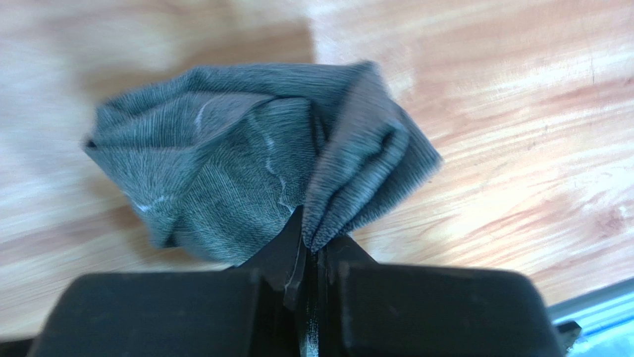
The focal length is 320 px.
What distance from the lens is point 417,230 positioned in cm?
22.5

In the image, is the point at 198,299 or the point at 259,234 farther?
the point at 259,234

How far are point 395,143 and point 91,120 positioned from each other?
0.130 m

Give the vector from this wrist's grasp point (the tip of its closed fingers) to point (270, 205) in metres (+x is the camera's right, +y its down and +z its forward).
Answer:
(-0.022, -0.002, 0.021)

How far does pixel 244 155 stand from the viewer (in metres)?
0.154

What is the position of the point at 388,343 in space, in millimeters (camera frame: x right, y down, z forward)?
(7, 15, 29)

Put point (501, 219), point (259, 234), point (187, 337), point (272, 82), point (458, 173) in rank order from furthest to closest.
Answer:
point (501, 219)
point (458, 173)
point (259, 234)
point (272, 82)
point (187, 337)

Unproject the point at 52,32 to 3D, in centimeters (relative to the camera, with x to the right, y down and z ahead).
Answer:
(-9.8, -5.4, 11.8)

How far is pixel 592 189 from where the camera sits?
247 millimetres

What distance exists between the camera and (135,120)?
13.3 cm

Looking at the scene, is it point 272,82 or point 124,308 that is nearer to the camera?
point 124,308

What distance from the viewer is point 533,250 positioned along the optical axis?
0.275 metres

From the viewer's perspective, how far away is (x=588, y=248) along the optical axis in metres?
0.295

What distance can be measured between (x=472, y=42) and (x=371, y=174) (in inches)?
3.69

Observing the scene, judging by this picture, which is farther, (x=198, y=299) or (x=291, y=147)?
(x=291, y=147)

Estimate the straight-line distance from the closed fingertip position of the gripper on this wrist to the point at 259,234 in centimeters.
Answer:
4.3

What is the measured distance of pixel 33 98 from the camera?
12.8 centimetres

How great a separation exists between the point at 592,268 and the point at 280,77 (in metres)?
0.372

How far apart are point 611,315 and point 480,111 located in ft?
1.303

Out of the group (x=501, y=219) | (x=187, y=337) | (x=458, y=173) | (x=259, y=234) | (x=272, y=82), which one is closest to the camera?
(x=187, y=337)

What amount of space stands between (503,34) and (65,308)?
19.6 centimetres

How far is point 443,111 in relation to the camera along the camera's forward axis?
0.176 metres

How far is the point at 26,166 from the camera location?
0.466 ft

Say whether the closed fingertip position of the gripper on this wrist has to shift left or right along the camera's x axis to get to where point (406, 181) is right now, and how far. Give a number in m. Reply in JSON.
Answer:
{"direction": "right", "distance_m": 0.039}

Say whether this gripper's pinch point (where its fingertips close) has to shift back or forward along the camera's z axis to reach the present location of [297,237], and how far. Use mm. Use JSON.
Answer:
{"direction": "back", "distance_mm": 46}

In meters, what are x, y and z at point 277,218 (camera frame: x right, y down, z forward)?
(-0.020, 0.023, 0.175)

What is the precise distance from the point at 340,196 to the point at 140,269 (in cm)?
14.0
